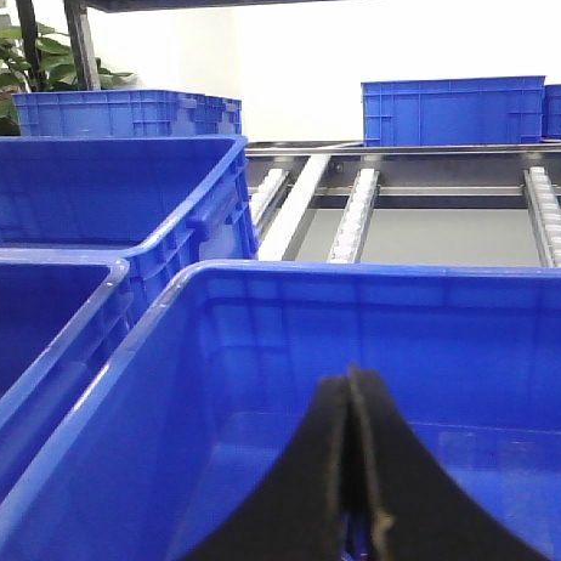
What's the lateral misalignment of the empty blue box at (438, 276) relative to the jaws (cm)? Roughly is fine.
right by 7

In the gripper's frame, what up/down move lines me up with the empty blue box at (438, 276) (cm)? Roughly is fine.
down by 10

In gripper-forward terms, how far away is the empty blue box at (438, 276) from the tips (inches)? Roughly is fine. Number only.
13

